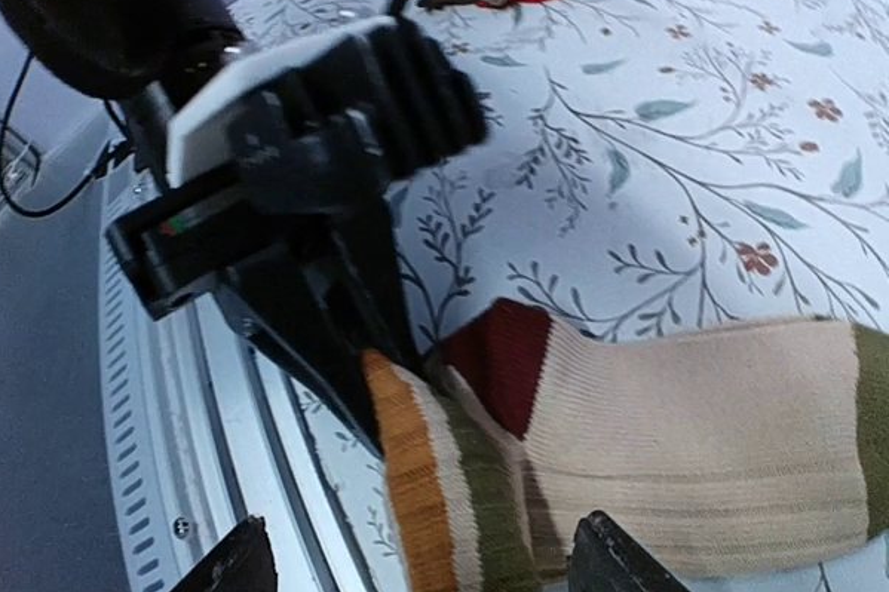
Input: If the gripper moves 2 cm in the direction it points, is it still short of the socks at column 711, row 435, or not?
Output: Yes
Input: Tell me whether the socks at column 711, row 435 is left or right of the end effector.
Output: right
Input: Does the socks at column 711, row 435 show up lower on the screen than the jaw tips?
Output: No
